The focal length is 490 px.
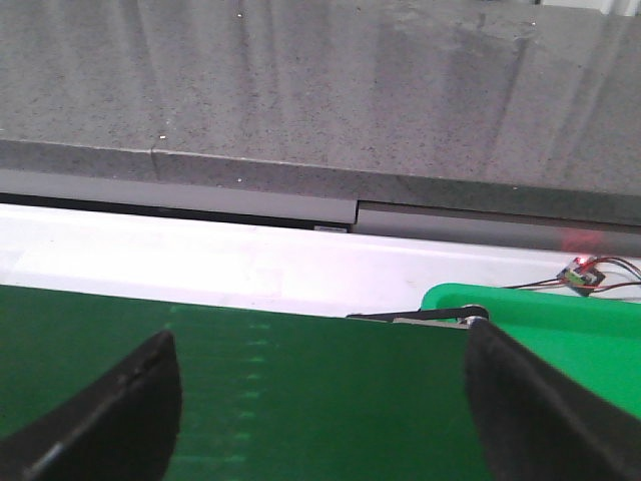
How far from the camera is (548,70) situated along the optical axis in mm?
731

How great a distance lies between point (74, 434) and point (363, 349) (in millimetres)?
315

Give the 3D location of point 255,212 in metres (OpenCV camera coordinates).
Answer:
(-0.072, -0.019, 0.579)

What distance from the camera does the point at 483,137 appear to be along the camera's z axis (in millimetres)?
575

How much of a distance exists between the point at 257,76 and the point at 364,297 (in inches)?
13.42

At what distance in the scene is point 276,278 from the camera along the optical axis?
517mm

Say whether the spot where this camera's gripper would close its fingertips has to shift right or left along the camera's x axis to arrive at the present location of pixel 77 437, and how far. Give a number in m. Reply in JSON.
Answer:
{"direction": "left", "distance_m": 0.038}

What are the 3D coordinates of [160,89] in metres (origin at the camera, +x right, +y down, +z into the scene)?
(-0.195, -0.173, 0.617)

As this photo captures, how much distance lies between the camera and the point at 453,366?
36.9 cm

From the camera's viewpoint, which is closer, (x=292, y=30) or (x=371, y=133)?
(x=371, y=133)

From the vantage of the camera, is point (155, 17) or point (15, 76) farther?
point (155, 17)

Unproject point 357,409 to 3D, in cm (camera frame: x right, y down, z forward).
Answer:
(2.7, 12.4, 33.9)

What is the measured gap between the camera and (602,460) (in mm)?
64

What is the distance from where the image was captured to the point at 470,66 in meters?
0.727

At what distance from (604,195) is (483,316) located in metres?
0.212

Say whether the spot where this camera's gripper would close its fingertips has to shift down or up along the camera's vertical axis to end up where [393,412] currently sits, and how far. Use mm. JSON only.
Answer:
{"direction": "down", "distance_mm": 93}

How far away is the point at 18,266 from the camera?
511mm

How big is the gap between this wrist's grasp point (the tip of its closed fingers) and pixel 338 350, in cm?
26.4

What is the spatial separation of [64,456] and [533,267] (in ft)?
1.817

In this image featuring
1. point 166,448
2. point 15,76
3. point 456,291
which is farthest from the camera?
point 15,76

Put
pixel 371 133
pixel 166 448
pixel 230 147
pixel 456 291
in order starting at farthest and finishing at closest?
1. pixel 371 133
2. pixel 230 147
3. pixel 456 291
4. pixel 166 448

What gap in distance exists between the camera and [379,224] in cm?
57.8

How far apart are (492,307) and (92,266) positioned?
40.5cm

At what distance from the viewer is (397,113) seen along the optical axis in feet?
1.994

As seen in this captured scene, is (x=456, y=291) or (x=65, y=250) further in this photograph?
(x=65, y=250)

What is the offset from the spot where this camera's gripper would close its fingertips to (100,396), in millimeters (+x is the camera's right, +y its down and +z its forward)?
(-40, -4, -32)

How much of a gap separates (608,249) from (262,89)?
454 mm
